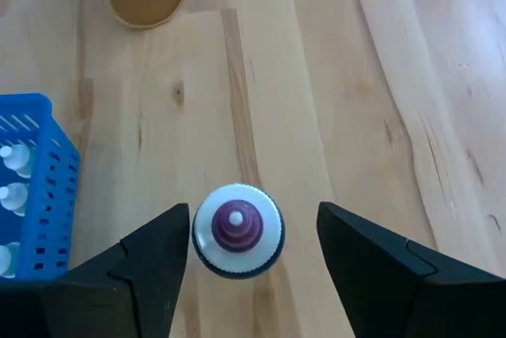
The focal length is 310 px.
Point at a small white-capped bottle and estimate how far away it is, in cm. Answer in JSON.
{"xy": [18, 154], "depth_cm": 15.7}
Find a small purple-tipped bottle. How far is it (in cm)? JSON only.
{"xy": [238, 229], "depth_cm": 9.1}
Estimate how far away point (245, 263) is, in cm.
9.1
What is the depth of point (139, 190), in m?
0.197
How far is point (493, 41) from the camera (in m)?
0.215
